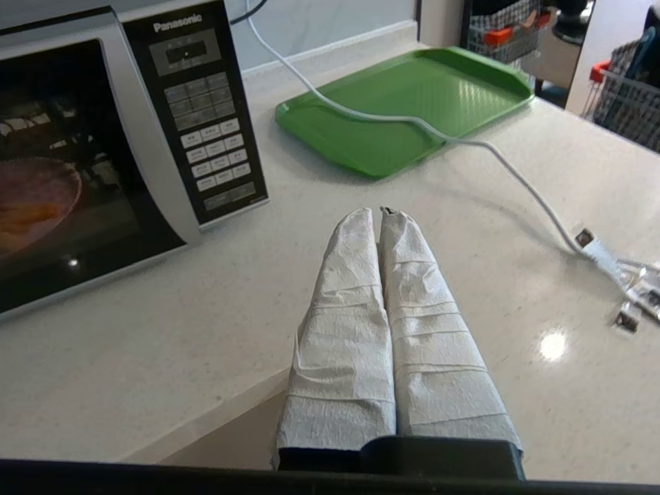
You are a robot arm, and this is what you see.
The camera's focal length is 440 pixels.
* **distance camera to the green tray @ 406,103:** 84.5 cm
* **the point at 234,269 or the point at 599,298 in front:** The point at 599,298
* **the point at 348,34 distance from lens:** 98.3 cm
